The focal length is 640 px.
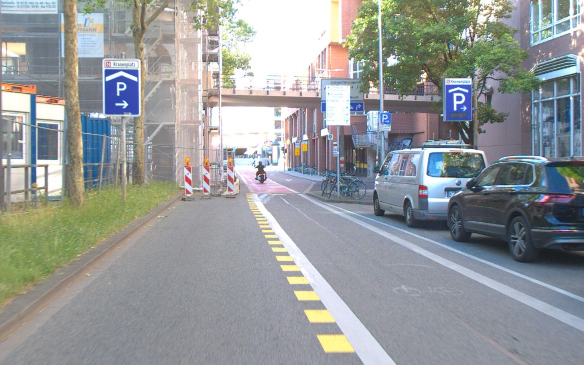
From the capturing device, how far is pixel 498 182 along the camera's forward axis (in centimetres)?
1159

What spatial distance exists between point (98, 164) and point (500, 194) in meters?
13.9

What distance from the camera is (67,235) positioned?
990cm

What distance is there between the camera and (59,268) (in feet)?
27.1

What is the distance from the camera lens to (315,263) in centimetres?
993

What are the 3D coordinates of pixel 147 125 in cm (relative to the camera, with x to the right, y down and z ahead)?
(-730, -274, 3232)

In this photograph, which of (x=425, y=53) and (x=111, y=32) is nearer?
(x=425, y=53)

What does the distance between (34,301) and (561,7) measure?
91.8ft

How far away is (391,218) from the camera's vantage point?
18.0 m

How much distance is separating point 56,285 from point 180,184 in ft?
77.1

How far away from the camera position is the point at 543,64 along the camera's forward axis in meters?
27.4

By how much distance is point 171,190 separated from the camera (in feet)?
88.7

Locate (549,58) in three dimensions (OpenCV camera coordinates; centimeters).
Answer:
(1060, -486, 2674)

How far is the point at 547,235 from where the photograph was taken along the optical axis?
9922mm

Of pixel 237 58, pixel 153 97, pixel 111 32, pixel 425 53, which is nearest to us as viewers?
pixel 425 53

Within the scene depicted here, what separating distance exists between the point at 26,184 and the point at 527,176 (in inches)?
439

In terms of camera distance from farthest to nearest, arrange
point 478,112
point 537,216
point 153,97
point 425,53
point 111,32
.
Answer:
point 153,97, point 111,32, point 425,53, point 478,112, point 537,216

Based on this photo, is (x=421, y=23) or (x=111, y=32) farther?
(x=111, y=32)

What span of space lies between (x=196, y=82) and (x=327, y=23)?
27131 millimetres

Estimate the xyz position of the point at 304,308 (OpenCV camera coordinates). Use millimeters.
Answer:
(137, 1289, 6981)

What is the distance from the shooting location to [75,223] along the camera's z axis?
36.8ft

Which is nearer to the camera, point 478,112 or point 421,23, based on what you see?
point 478,112

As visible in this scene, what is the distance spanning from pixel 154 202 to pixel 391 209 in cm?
710
